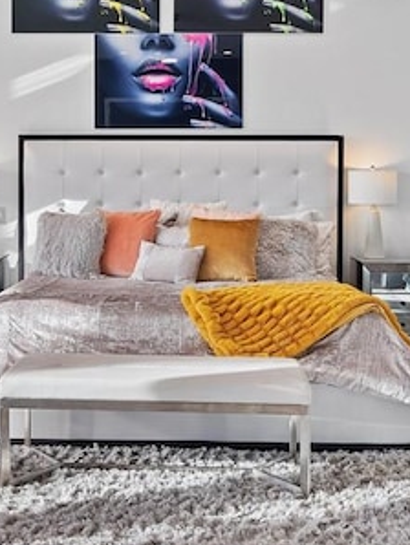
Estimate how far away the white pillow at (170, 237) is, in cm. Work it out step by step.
Endpoints: (156, 235), (189, 236)
Actual size ≈ 19.7 cm
Size in pixels = √((189 - 156)² + (236 - 235)²) = 33 px
Focal length ≈ 780 px
Distance = focal length × actual size / size in pixels = 780 × 19.7 / 33 = 465.6 cm
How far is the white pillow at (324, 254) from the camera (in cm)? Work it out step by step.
Endpoints: (324, 220), (327, 278)
Actual size ≈ 36.4 cm
Size in pixels = √((327 - 324)² + (278 - 220)²) = 58 px
Distance = focal length × actual size / size in pixels = 780 × 36.4 / 58 = 489.5 cm
